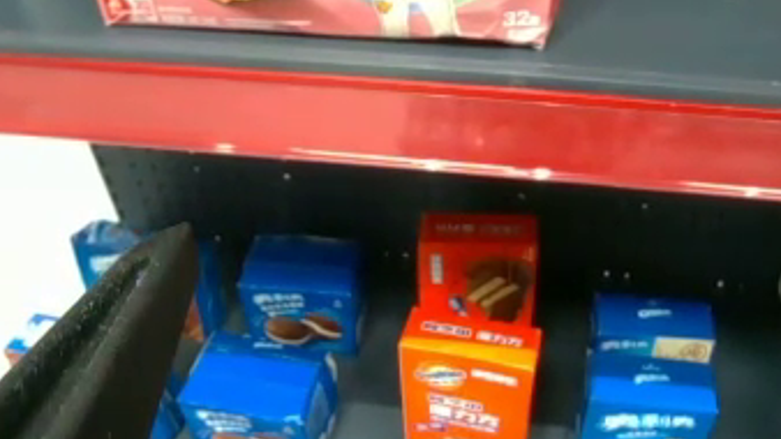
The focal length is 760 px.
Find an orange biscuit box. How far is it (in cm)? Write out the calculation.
Position in the image: (467, 361)
Opposite edges: (403, 389), (531, 408)
Apparent size = sqrt((531 - 403)^2 + (408 - 389)^2) = 129 px
Physical size ≈ 10.2 cm
Distance = focal length * physical size / apparent size = 760 * 10.2 / 129 = 60.1 cm
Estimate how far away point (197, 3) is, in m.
0.368
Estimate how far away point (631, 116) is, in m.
0.346
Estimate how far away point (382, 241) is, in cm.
87.2
